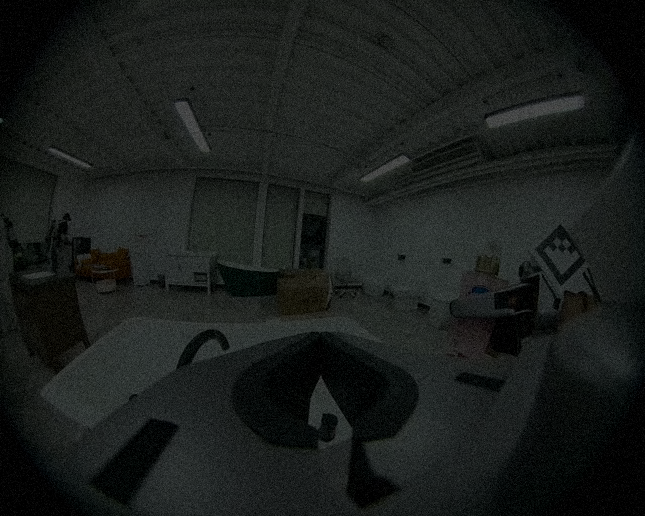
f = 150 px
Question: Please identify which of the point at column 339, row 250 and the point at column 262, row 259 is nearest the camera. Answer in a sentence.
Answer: The point at column 262, row 259 is nearer the lens.

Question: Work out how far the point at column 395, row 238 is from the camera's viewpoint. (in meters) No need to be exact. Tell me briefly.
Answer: Roughly 3.7 m from the viewpoint.

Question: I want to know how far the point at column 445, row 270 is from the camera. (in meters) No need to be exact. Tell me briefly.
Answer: Depth: 2.5 m.

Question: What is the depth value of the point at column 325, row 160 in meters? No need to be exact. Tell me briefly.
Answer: Depth: 2.8 m.

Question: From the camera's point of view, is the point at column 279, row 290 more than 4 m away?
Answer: No

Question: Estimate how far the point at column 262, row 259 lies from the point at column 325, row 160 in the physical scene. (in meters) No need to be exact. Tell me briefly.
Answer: Approximately 2.6 m.

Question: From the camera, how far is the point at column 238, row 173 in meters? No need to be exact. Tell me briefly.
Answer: 3.1 m or so.

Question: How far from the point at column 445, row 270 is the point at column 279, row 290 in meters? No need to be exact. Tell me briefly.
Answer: 3.1 m

